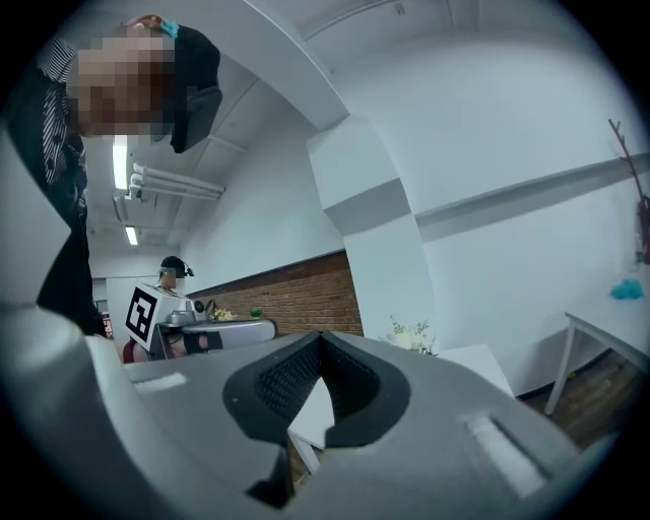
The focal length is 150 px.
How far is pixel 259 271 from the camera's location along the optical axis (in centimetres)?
141.2

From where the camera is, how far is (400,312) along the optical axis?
721 mm

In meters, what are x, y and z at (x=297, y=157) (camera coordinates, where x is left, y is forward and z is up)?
(0.221, 1.163, 0.833)

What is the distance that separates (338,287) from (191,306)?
1.021m

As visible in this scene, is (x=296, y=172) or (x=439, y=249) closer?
(x=439, y=249)

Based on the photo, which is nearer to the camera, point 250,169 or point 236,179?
point 250,169

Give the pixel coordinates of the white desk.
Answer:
(489, 359)

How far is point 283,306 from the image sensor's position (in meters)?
1.439

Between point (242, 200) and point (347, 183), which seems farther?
point (242, 200)

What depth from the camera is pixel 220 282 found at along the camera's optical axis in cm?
192.4

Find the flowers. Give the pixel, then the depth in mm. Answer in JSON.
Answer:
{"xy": [412, 332], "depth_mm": 399}

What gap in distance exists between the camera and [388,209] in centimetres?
70.5

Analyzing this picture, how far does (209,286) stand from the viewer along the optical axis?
86.77 inches

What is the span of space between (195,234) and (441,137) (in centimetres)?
394.8

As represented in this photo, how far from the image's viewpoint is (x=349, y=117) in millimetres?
689

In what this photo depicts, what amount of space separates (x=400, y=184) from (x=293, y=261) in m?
0.889

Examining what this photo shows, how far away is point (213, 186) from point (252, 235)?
118.4cm

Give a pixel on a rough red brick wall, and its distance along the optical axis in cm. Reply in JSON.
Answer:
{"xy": [296, 296], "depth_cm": 135.3}

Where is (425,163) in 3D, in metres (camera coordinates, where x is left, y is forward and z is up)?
(-0.539, 0.653, 0.494)

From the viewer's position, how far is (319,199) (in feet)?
3.432
